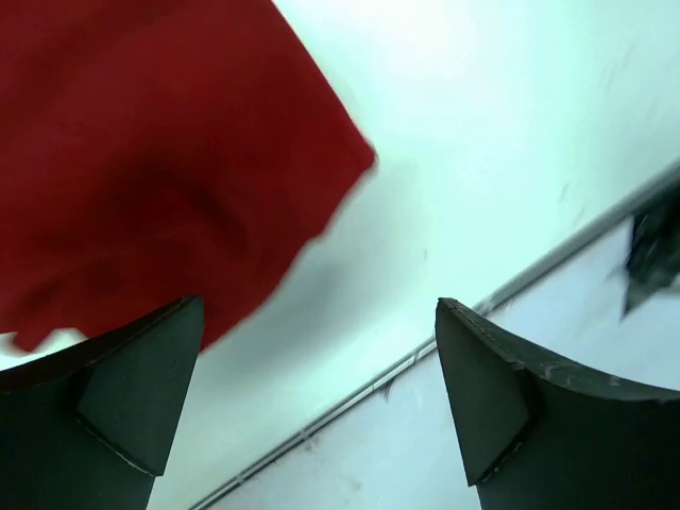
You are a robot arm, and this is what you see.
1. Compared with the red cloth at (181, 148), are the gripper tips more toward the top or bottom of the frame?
bottom
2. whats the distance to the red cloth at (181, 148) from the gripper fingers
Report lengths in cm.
approx 8.6 cm
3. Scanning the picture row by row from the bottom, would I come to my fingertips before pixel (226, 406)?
no
